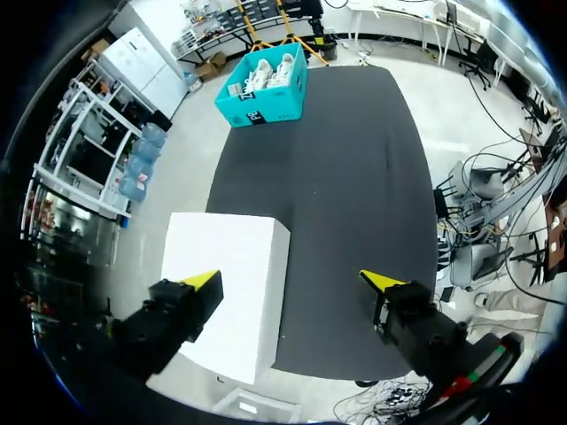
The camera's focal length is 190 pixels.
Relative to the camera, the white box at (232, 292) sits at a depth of 13 inches.
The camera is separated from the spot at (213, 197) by 24 inches.
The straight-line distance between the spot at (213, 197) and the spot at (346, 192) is 17 inches.
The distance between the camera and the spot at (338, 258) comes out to 17 inches.
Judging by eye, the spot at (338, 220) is 18 inches from the camera.
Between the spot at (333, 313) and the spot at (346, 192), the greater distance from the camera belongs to the spot at (346, 192).
